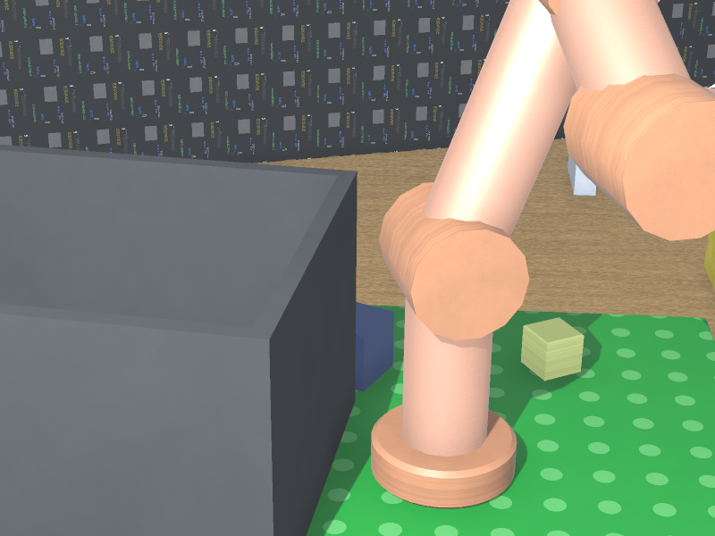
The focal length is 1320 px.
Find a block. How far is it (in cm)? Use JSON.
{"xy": [551, 348], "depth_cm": 120.0}
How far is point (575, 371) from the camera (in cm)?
122.4
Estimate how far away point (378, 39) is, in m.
4.306
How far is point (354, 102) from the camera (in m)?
4.376
